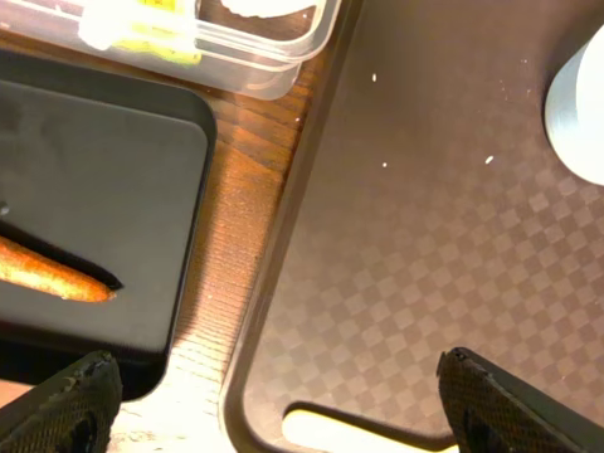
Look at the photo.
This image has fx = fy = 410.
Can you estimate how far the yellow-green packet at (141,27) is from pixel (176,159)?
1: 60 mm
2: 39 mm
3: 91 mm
3
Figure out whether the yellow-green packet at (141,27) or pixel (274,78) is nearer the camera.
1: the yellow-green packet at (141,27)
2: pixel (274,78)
1
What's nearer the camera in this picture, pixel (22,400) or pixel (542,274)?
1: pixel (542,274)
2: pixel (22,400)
2
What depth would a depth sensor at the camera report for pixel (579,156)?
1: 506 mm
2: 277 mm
2
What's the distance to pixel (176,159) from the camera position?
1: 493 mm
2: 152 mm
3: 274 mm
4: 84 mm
3
